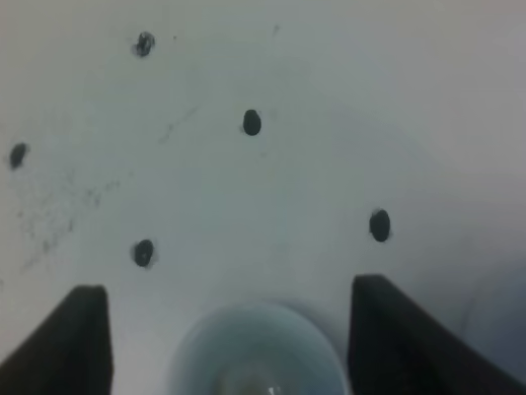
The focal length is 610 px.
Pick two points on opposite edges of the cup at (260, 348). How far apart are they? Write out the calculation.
Actual size ≈ 5.0 cm
Edge pixels: (177, 348), (333, 348)
Apparent size = 333 − 177 = 156 px
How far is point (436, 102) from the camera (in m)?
0.267
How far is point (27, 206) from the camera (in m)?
0.261
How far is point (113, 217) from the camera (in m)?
0.257
